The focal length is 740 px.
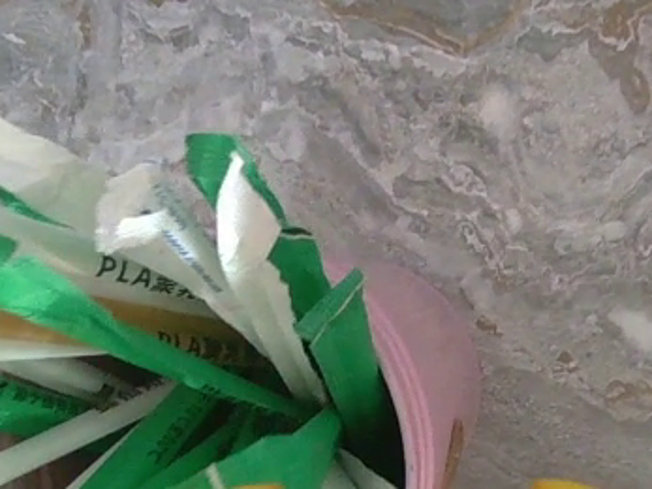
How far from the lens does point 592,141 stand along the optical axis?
29.5 centimetres

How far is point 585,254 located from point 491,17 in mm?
109

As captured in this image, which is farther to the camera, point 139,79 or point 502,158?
point 139,79

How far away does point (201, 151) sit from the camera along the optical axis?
4.77 inches

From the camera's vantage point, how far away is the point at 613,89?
294mm

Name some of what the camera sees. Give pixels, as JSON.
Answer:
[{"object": "pink cup", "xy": [431, 358]}]

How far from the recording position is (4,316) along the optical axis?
151 millimetres

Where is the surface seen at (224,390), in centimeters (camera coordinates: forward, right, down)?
(15.6, -2.1, 3.0)

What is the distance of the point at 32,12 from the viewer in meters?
0.38

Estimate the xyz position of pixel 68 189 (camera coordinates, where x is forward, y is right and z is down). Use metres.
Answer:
(0.137, -0.046, -0.010)

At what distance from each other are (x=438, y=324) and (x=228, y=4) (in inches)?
7.30

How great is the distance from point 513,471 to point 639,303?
0.09 metres

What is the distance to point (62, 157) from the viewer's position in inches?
5.36

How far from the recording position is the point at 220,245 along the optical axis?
0.349 feet

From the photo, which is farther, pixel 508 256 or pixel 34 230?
pixel 508 256

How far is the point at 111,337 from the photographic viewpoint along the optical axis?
0.14 metres

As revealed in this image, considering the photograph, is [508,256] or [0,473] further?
[508,256]
